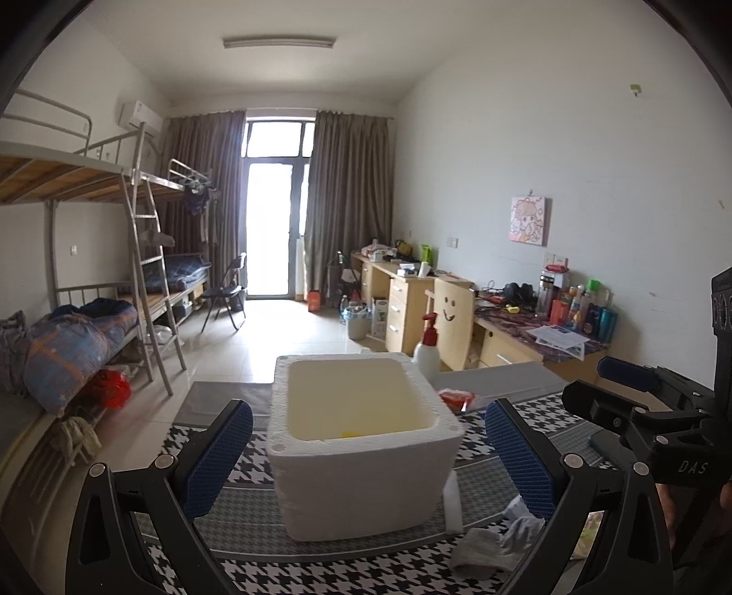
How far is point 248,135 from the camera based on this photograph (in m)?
3.081

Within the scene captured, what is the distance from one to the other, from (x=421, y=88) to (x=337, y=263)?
99.49 inches

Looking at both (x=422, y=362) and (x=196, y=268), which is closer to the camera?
(x=422, y=362)

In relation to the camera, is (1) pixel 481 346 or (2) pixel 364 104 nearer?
(1) pixel 481 346

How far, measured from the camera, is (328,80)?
2.648 m

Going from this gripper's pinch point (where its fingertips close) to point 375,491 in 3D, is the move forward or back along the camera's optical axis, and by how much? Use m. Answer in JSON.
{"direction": "forward", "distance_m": 0.094}

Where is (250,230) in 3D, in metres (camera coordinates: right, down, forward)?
(-1.621, -1.211, 3.510)

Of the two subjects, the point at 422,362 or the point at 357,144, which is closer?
the point at 422,362

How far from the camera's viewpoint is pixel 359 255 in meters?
3.349

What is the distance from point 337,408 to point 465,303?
3.287ft

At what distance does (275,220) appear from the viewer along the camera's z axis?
11.732 feet

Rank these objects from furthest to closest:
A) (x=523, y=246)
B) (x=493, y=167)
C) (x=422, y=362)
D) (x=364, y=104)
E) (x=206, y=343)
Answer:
(x=364, y=104) > (x=206, y=343) > (x=493, y=167) > (x=523, y=246) > (x=422, y=362)

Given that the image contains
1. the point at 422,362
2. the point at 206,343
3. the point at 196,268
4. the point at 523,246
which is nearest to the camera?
the point at 422,362

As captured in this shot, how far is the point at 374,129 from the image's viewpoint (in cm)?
335.1

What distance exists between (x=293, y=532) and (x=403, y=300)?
6.156ft

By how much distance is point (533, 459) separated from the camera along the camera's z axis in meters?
0.068

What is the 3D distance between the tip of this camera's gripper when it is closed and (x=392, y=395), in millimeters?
250

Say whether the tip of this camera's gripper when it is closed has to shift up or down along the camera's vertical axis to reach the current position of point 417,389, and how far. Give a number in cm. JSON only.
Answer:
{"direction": "down", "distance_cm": 4.3}

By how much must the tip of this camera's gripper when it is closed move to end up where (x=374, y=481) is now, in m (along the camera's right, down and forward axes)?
(0.006, 0.108, 0.088)

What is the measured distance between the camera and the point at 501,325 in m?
1.071

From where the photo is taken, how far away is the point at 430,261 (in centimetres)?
274.1

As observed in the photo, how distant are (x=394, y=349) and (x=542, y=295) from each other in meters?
1.280

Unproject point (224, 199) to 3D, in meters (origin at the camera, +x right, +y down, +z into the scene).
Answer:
(-1.874, -1.551, 3.107)

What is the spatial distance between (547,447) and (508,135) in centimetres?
213.1

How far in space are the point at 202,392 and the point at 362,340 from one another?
2.279 meters

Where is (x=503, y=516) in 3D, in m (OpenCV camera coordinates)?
(0.181, 0.263, 0.275)

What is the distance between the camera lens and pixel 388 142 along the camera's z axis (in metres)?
3.458
